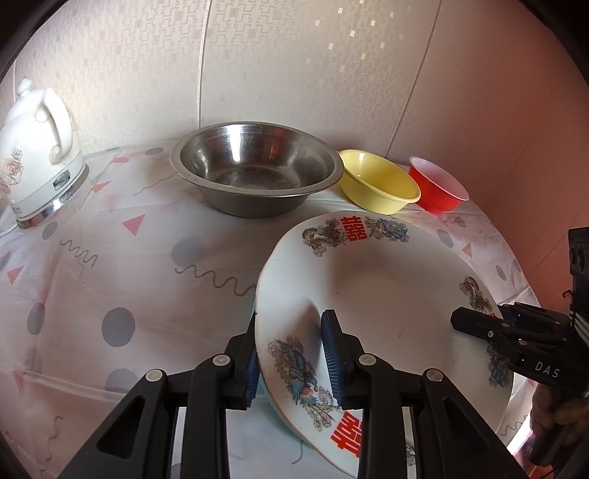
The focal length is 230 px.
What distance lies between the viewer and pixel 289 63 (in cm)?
25.3

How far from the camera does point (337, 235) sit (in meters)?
0.16

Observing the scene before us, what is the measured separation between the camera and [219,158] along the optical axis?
236mm

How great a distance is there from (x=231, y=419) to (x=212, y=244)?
0.439ft

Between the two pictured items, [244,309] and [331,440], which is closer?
[331,440]

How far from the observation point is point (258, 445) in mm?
94

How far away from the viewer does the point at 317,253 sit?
0.15 m

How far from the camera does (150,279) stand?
0.479 ft

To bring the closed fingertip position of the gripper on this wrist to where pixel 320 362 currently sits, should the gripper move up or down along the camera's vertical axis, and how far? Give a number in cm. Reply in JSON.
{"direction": "down", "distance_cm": 1.8}

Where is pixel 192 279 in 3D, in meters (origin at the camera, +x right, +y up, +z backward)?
(-0.074, -0.017, -0.155)

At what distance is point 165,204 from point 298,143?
0.17 meters

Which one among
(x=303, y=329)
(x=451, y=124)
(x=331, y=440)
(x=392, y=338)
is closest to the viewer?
(x=331, y=440)

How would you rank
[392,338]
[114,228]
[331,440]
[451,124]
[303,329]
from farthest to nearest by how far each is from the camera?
[451,124]
[114,228]
[392,338]
[303,329]
[331,440]

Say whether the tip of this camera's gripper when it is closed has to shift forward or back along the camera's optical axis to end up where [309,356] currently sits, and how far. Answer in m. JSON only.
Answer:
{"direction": "back", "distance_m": 0.029}

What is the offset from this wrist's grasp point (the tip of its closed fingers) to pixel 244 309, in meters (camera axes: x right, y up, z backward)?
(-0.033, -0.001, -0.018)

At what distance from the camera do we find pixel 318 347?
110 millimetres

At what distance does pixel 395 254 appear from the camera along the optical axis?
174 mm

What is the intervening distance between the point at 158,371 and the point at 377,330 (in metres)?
0.14

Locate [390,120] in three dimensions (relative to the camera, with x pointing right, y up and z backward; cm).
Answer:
(19.9, 27.8, -36.8)

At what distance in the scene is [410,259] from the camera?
17.3 centimetres

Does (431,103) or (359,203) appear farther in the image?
(431,103)

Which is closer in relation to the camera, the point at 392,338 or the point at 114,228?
the point at 392,338

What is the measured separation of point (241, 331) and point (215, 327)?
0.02 meters

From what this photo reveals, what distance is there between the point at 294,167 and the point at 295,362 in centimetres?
22.7

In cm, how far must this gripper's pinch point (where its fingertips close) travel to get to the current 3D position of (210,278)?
6.9

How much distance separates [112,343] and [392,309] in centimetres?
20.5

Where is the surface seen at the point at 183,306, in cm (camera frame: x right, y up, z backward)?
(-7.5, -3.4, -14.0)
